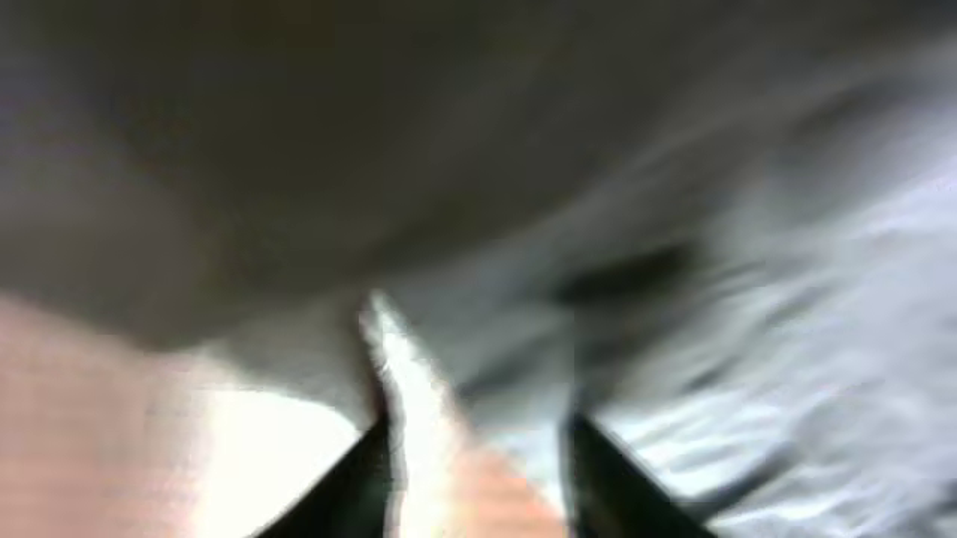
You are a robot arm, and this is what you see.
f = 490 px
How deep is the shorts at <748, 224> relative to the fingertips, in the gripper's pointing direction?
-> 1.0 centimeters
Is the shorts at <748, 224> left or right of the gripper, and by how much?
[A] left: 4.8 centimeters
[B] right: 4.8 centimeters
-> B
